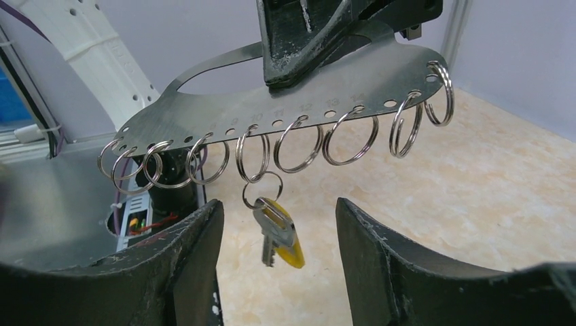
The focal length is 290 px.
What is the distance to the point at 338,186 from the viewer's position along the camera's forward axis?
50.4 centimetres

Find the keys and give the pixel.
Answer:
[278,231]

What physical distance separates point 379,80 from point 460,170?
0.497m

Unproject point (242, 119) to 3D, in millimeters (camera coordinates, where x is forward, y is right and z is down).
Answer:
(125, -20, -20)

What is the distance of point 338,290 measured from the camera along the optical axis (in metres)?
0.353

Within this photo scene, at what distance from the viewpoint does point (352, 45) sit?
13.9 cm

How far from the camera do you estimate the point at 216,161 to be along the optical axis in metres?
0.583

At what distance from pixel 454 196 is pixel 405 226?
0.114 meters

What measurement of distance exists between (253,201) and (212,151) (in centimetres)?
18.7

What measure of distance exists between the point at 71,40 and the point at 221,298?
1.092 feet

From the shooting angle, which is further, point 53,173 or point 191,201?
point 53,173

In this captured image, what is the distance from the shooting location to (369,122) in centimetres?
67.4

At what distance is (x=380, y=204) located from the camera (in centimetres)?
46.3

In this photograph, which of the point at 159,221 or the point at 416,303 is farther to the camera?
the point at 159,221

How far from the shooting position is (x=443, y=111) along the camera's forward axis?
70.4 cm

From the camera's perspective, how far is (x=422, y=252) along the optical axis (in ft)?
0.276

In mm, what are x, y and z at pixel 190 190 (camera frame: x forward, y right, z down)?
(474, -158, 41)

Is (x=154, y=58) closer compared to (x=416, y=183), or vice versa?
(x=416, y=183)
